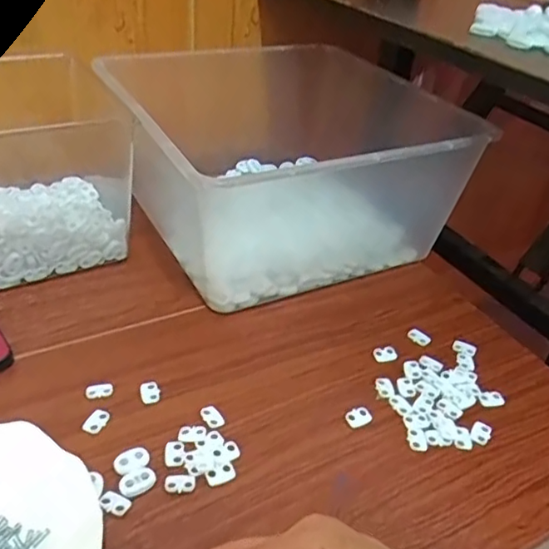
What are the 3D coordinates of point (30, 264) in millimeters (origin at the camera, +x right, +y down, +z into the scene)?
(-213, -8, 502)

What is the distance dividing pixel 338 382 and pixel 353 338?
5.1 cm

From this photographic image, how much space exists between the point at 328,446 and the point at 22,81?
504 millimetres

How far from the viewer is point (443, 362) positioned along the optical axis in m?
0.470

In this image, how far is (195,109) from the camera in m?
0.672

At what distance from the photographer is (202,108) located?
67.6cm

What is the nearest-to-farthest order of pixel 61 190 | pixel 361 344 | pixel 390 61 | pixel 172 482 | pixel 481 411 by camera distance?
1. pixel 172 482
2. pixel 481 411
3. pixel 361 344
4. pixel 61 190
5. pixel 390 61

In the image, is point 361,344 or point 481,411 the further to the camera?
point 361,344

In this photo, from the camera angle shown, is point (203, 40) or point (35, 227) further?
point (203, 40)

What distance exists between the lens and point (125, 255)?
1.800 feet

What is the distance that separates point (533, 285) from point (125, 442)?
43.4cm

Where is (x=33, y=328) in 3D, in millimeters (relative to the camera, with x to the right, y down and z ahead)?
(-198, 44, 473)

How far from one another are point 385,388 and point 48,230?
308mm

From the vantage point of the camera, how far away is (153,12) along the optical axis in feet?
2.187

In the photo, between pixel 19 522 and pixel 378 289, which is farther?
pixel 378 289

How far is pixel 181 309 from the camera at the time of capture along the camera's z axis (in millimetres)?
502

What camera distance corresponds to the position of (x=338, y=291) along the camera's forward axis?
53.1 cm

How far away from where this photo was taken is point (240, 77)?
2.211ft

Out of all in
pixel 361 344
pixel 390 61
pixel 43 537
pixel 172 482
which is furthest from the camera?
pixel 390 61

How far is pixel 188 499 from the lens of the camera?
0.357 meters

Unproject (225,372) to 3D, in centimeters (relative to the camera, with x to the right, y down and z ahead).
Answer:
(-3.9, 7.6, 44.8)

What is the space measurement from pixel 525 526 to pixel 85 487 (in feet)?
0.891

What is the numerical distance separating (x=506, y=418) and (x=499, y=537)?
0.099 meters
